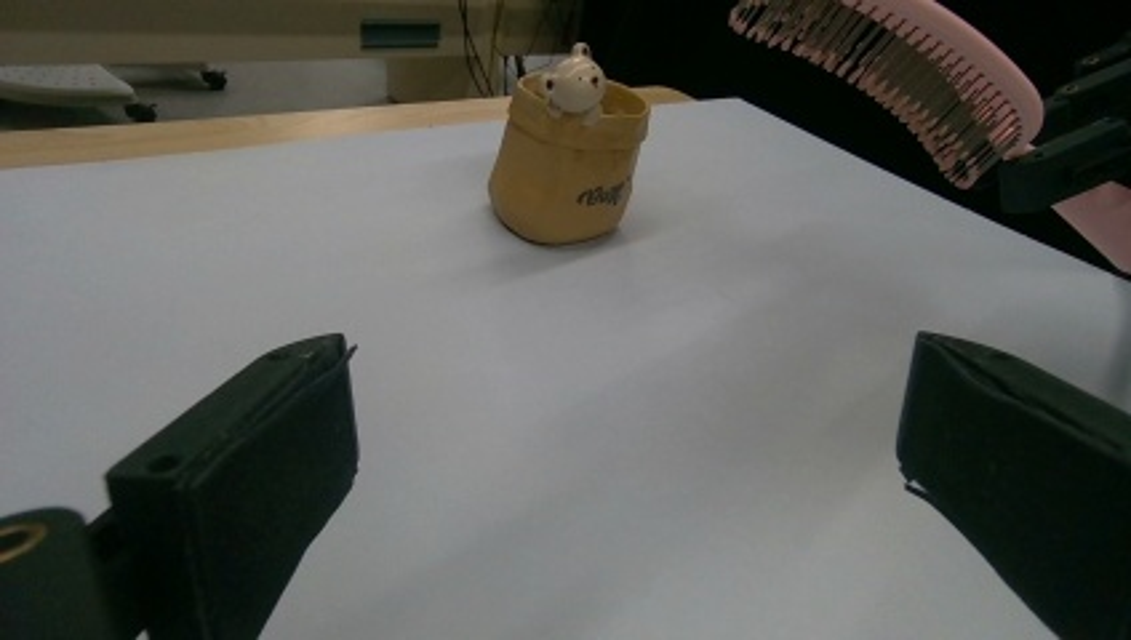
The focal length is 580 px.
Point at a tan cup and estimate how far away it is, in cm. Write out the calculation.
Pixel: (558, 185)
Edges: (502, 143), (630, 177)
Size in pixels = √((630 − 502)² + (177 − 143)²) = 132 px
Actual size ≈ 7.5 cm
Distance = focal length × actual size / size in pixels = 580 × 7.5 / 132 = 33.0 cm
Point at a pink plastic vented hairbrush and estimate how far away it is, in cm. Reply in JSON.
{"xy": [897, 46], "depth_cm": 19.8}
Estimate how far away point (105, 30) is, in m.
1.092
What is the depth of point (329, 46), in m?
1.358
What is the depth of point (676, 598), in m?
0.184
